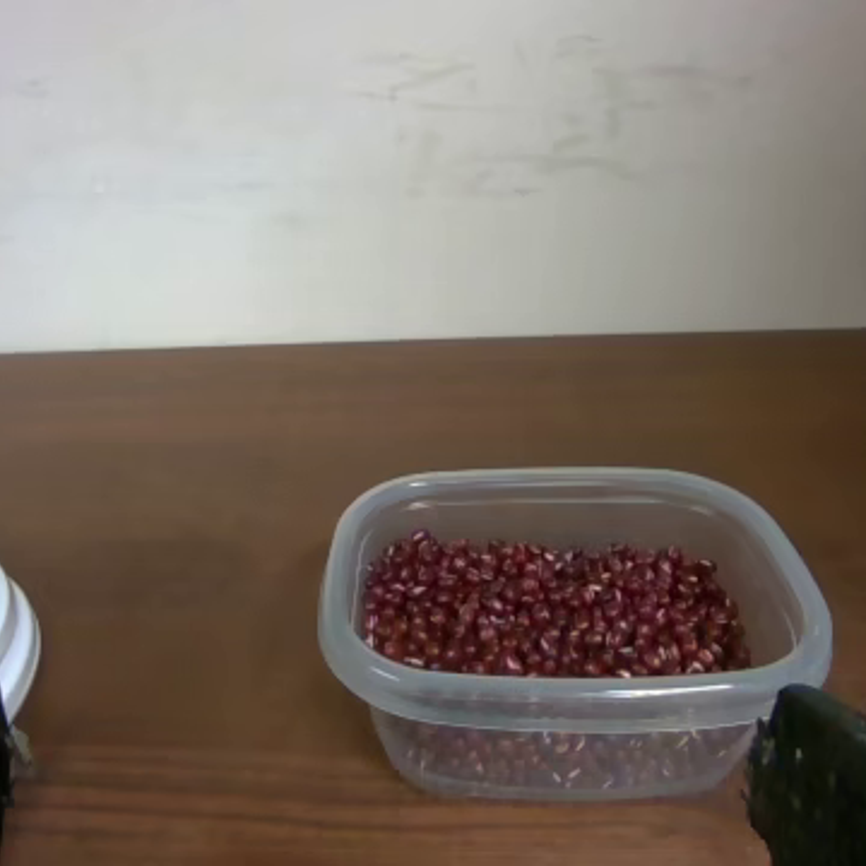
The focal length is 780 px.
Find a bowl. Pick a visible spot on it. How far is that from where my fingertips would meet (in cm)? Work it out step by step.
Where the fingertips would meet: pixel (390, 718), depth ≈ 9.5 cm
Bowl: pixel (513, 737), depth ≈ 23.6 cm
Forward = object depth - fingertip depth = 23.6 - 9.5 = 14.1 cm
Right of the fingertips ≈ 3.7 cm
Down from the fingertips ≈ 5.8 cm
Straight-line distance = √(forward² + right² + down²) = √(14.1² + 3.7² + 5.8²) = 15.7 cm
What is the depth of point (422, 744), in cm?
25.3
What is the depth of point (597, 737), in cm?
22.2
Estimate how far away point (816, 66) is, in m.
0.52
